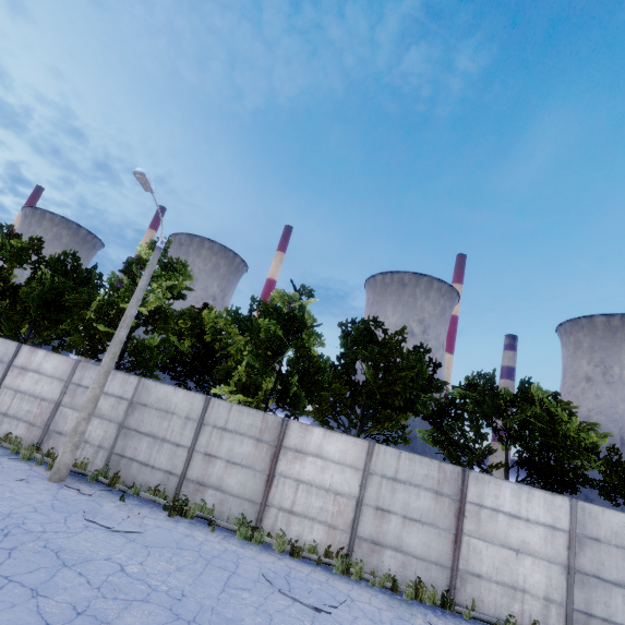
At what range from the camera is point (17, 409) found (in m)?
13.8

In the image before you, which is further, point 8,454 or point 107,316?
point 107,316

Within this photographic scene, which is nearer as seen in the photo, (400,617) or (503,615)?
(400,617)

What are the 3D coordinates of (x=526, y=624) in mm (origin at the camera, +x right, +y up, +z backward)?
(5911, -8669, -9655)

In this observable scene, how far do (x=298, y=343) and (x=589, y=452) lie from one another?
13.4 meters

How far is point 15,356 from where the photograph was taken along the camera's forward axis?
1463 cm

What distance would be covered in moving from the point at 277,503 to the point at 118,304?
43.0 feet

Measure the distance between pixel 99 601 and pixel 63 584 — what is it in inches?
31.1

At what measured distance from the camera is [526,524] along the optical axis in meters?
10.4

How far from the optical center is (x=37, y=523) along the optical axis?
26.1 feet

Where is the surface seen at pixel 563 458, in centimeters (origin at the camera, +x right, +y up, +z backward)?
(1105, -649, -1548)

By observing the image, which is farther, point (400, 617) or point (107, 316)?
point (107, 316)

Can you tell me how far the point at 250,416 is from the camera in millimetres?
12404

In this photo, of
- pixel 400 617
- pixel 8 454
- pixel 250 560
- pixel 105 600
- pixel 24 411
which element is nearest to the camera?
pixel 105 600

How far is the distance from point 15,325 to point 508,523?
79.2ft

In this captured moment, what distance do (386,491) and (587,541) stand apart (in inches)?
226

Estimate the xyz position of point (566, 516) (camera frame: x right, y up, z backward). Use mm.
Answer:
(7506, -6062, -10358)

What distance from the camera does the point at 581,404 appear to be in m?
76.8

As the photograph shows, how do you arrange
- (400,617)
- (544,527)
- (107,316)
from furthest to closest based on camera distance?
(107,316), (544,527), (400,617)

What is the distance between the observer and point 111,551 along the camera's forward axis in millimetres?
7649

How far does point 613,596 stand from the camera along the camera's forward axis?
31.6 feet

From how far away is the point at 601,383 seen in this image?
2974 inches

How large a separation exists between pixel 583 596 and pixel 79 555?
12936mm
